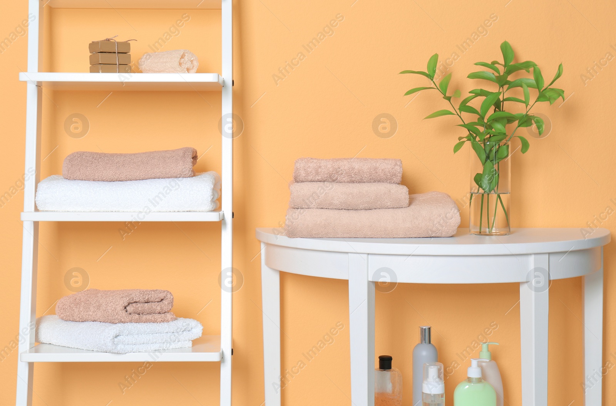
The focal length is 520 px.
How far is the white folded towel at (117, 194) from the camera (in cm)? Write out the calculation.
Edges: (35, 195), (220, 191)
Real span ≈ 38.7 cm
Span in the image = √((220 − 35)² + (195 − 191)²) = 185 px
Depth = focal length × real span ÷ span in the image = 520 × 38.7 ÷ 185 = 108.8 cm
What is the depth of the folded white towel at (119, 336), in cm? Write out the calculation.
Edges: (35, 333), (202, 335)
Real span ≈ 35.2 cm
Span in the image = √((202 − 35)² + (335 − 333)²) = 167 px
Depth = focal length × real span ÷ span in the image = 520 × 35.2 ÷ 167 = 109.6 cm
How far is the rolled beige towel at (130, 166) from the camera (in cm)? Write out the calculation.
Edges: (62, 168), (196, 163)
Real span ≈ 28.7 cm
Span in the image = √((196 − 62)² + (168 − 163)²) = 134 px
Depth = focal length × real span ÷ span in the image = 520 × 28.7 ÷ 134 = 111.4 cm
